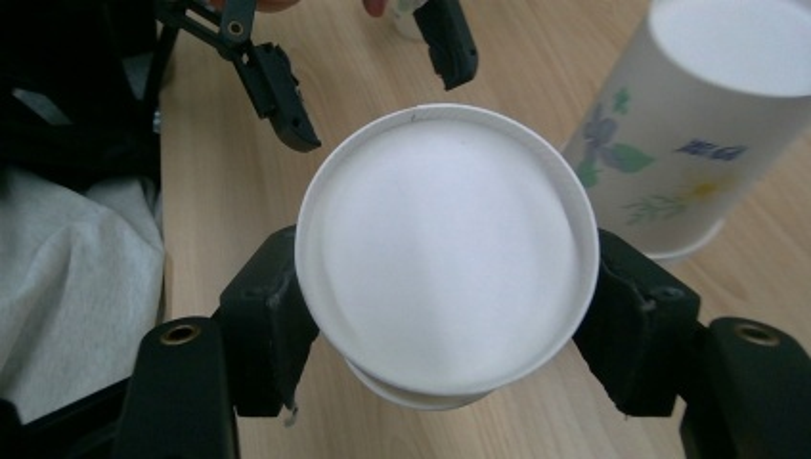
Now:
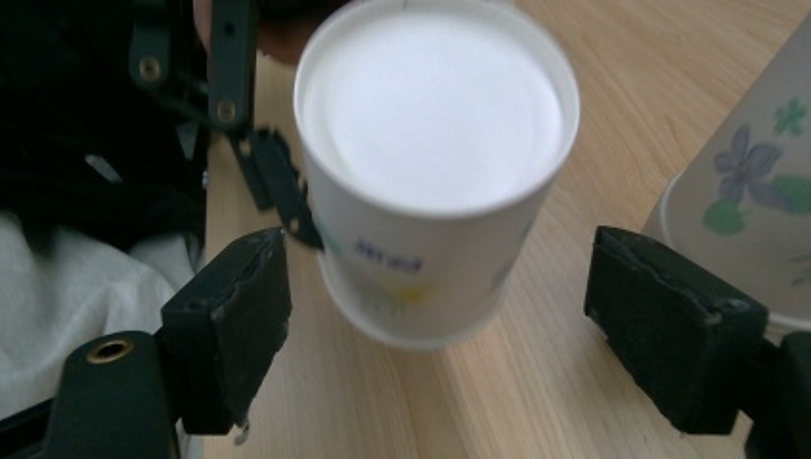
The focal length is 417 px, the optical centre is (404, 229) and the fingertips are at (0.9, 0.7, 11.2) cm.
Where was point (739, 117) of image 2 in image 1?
[601, 95]
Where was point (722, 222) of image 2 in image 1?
[585, 177]
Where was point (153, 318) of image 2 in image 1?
[118, 257]
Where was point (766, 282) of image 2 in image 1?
[613, 223]
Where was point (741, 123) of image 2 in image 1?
[599, 101]
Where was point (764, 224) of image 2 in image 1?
[608, 179]
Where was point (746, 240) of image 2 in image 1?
[599, 191]
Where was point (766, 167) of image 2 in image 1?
[609, 136]
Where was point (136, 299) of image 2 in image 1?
[98, 238]
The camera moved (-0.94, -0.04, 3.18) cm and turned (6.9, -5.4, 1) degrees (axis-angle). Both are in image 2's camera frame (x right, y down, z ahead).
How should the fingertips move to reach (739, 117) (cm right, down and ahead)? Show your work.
Match in image 1: (601, 95)
Lens distortion: small
Corrected for the turn = (601, 95) rotated by (-6.9, 5.4, -1) degrees = (642, 140)
Shift in x = 642 − 739 = -97 px
Pixels from centre = 642 − 404 = 238 px
Depth = (focal length × move right − pixels from centre × move ahead) ÷ shift = (417 × (-0.94) − 238 × 3.18) ÷ (-97) = (-391.98 − 756.84) ÷ (-97) = -1148.82 ÷ (-97) = 11.8 cm
Right of the camera = (x − centre x) × depth ÷ focal length = (739 − 404) × 11.8 ÷ 417 = 9.5 cm
Down from the camera = (y − centre y) × depth ÷ focal length = (117 − 229) × 11.8 ÷ 417 = -3.2 cm
Offset = (right, down, depth) − fingertips = (9.5, -3.2, 11.8) − (0.9, 0.7, 11.2) = (8.6, -3.9, 0.6) cm
Between the fingers? no
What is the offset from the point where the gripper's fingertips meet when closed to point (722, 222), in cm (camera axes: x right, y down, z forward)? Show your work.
Match in image 1: (585, 177)
Lens distortion: small
Corrected for the turn = (585, 177) rotated by (-6.9, 5.4, -1) degrees = (632, 223)
Shift in x = 632 − 722 = -90 px
Pixels from centre = 632 − 404 = 228 px
Depth = (focal length × move right − pixels from centre × move ahead) ÷ shift = (417 × (-0.94) − 228 × 3.18) ÷ (-90) = (-391.98 − 725.04) ÷ (-90) = -1117.02 ÷ (-90) = 12.4 cm
Right of the camera = (x − centre x) × depth ÷ focal length = (722 − 404) × 12.4 ÷ 417 = 9.5 cm
Down from the camera = (y − centre y) × depth ÷ focal length = (222 − 229) × 12.4 ÷ 417 = -0.2 cm
Offset = (right, down, depth) − fingertips = (9.5, -0.2, 12.4) − (0.9, 0.7, 11.2) = (8.6, -0.9, 1.2) cm
Between the fingers? no
